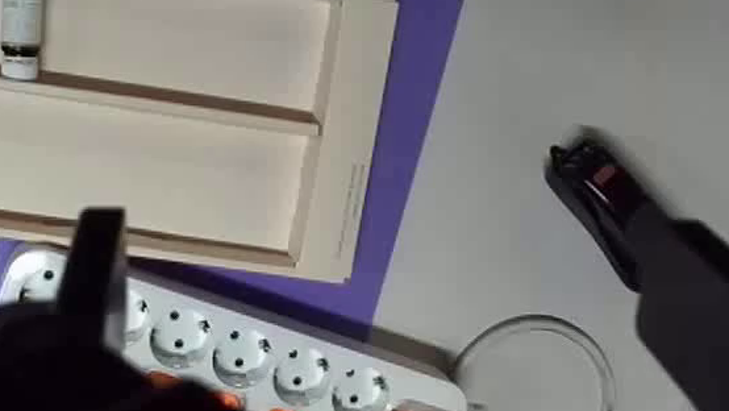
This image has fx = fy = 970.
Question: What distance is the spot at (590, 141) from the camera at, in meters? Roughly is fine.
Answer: Estimated at 0.71m.

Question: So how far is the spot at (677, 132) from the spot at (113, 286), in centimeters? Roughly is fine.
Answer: I get 65cm.

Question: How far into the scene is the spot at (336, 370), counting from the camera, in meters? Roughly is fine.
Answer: The depth is 0.64m.

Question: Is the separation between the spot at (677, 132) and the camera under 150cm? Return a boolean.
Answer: true

